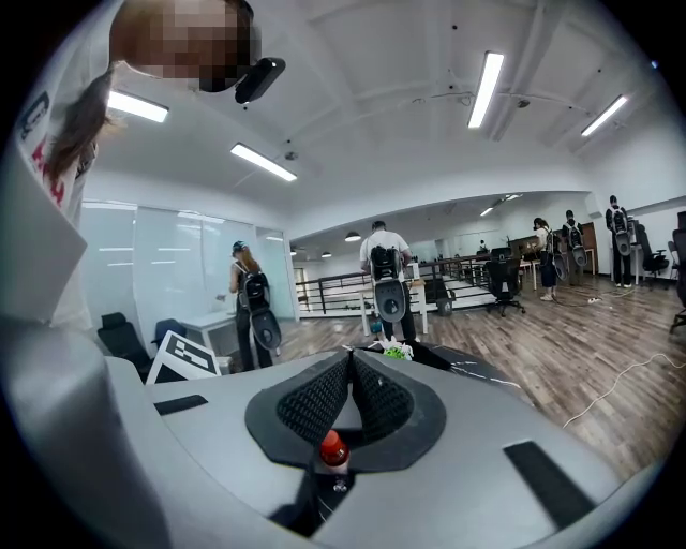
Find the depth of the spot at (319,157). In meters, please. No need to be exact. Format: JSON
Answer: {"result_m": 3.1}
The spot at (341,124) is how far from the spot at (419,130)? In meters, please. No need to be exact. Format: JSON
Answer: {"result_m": 1.6}
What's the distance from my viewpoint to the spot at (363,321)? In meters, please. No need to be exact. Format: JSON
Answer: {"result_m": 2.4}
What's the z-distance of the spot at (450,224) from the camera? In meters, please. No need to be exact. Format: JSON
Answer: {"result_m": 4.5}
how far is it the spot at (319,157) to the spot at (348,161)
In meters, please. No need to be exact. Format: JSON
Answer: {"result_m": 0.7}
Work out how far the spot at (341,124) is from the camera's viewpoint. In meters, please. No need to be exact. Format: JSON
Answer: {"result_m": 2.3}
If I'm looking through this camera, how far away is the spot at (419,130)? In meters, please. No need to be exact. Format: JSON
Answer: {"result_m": 2.5}
